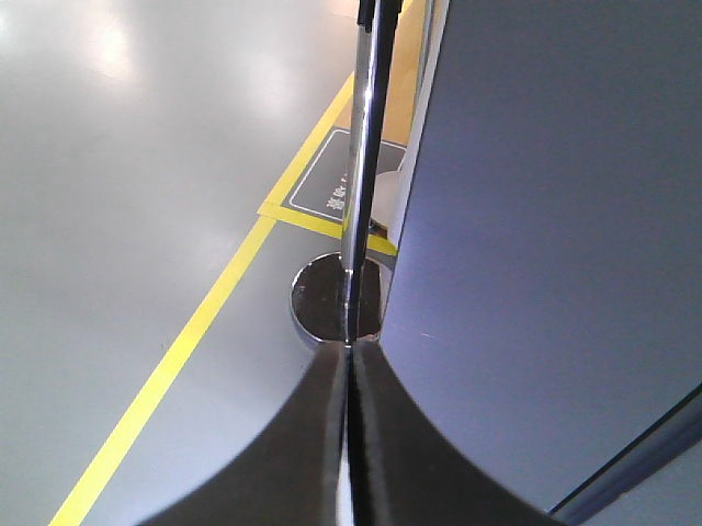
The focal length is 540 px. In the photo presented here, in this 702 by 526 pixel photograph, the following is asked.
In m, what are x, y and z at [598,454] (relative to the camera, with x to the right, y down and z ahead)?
(0.344, 0.290, 0.766)

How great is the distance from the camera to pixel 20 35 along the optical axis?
7.378ft

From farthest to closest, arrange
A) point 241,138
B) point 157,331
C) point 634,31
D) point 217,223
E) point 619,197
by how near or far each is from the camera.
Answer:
point 241,138 → point 217,223 → point 157,331 → point 619,197 → point 634,31

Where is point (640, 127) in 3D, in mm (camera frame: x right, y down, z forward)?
(221, -93, 421)

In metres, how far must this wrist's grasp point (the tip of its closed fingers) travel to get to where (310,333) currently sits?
1.195

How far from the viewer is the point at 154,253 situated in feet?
4.846

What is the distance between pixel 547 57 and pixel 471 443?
25.36 inches

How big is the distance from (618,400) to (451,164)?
38.3 cm

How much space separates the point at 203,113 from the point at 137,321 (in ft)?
2.866

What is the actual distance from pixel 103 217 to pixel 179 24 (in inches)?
45.80

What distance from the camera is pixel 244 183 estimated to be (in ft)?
5.491

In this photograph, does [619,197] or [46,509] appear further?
[46,509]

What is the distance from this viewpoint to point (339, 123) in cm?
188.3

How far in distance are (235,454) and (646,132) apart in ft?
3.265

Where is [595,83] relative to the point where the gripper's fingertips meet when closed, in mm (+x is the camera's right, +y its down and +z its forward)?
(182, -154, 290)

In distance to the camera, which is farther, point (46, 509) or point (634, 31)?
point (46, 509)

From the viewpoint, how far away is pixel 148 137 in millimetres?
1812

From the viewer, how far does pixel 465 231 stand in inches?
22.35

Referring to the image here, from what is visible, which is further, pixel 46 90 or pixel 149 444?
pixel 46 90

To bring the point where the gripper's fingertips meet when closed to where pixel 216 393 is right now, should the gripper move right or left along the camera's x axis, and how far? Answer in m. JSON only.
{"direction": "left", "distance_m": 0.307}

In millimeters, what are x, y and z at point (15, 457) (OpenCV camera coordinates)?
(-680, 423, 1095)

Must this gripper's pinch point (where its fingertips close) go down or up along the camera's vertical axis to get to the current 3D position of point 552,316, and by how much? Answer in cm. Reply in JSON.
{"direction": "down", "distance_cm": 4.6}

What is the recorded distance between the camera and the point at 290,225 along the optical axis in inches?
61.48

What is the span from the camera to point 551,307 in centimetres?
59.5

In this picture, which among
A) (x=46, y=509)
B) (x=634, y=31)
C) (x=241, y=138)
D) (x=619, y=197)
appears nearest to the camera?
(x=634, y=31)

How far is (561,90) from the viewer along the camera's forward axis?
425 mm
